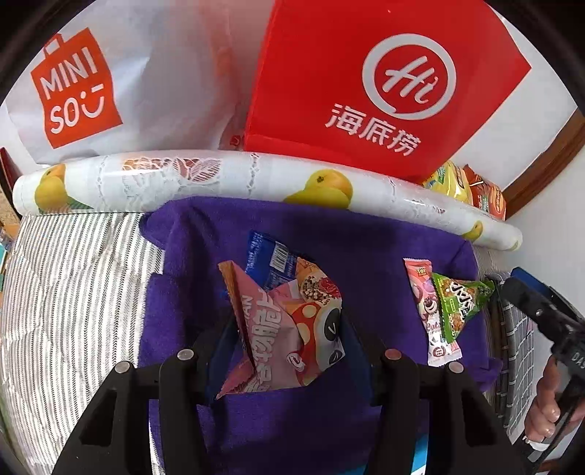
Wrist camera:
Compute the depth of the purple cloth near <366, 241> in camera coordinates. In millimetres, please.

208mm

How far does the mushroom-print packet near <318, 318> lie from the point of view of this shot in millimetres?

102mm

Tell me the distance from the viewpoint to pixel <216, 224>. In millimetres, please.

163mm

